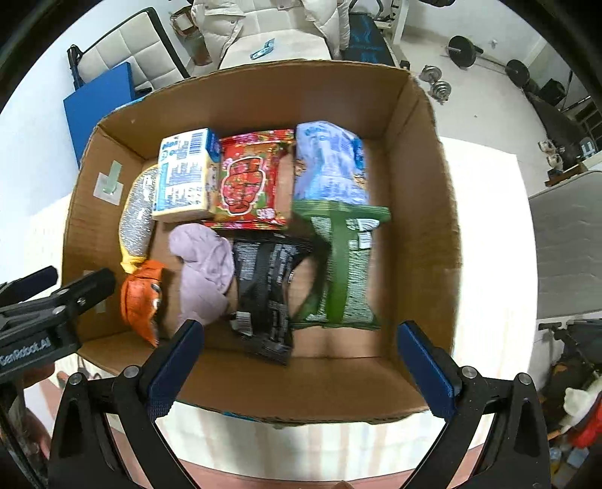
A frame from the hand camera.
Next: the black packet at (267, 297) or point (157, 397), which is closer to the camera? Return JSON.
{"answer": "point (157, 397)"}

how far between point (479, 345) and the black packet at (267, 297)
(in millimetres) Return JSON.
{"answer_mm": 261}

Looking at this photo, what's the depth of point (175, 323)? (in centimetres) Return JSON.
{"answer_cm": 22.4}

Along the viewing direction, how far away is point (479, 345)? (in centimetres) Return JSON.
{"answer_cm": 20.6}

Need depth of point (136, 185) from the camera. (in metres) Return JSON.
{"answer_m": 0.209}

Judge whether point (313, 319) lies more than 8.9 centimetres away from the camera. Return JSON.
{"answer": true}

